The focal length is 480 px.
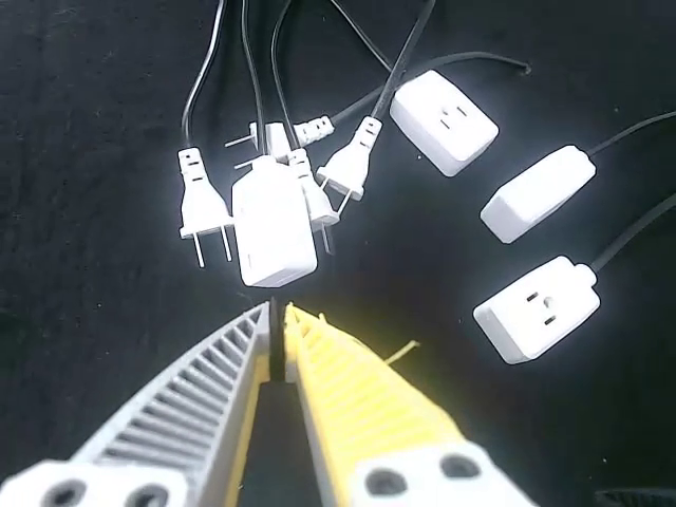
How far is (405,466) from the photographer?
2.77 inches

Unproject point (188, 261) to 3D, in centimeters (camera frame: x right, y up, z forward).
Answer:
(-6.1, -0.6, 21.3)

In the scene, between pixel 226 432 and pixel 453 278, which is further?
pixel 453 278

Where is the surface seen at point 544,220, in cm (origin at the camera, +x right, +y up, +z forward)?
(10.8, 1.3, 23.8)

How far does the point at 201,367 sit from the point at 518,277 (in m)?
0.175

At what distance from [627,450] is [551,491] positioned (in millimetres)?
41

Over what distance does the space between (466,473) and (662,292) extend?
0.710 feet

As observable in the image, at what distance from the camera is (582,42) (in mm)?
277

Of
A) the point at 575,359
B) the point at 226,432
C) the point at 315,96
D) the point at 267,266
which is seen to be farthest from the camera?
the point at 315,96

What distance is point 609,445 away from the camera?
0.208 m

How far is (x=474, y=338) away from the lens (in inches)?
8.51

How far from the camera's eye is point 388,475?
2.76 inches

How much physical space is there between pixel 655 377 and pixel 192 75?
263 mm

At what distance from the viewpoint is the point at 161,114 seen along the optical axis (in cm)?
23.4

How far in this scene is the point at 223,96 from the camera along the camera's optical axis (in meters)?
0.241

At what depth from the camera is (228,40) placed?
252mm

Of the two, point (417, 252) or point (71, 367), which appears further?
point (417, 252)
